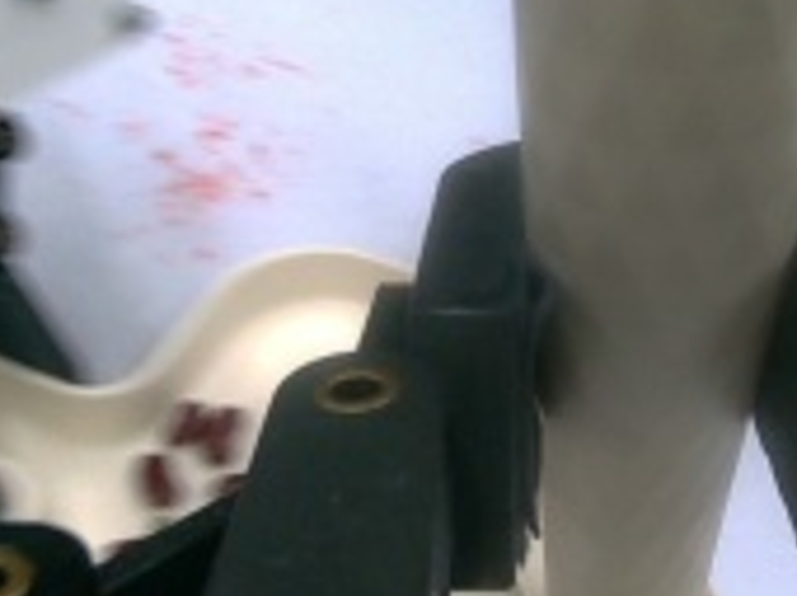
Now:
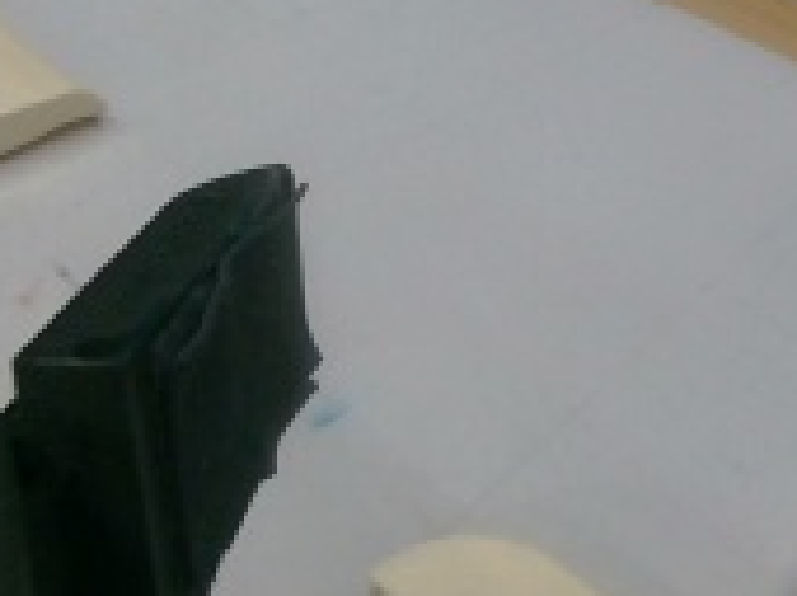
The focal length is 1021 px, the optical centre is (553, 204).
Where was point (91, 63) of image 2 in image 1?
hidden
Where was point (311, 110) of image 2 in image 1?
out of view
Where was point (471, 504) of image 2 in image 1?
out of view
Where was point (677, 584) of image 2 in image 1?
out of view
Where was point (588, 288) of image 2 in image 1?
out of view
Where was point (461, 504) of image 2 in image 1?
out of view
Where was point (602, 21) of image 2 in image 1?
out of view
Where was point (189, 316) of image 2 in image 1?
on the gripper
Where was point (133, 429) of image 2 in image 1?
on the gripper
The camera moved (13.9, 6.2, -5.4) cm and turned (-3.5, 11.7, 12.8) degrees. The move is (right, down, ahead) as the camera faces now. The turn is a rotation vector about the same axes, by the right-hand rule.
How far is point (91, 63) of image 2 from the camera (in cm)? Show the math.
Same point in image 1: hidden, so can't triangulate
Depth ≈ 37.6 cm
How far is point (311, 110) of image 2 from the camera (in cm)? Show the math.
Same point in image 1: out of view, so can't triangulate
Depth ≈ 37.2 cm
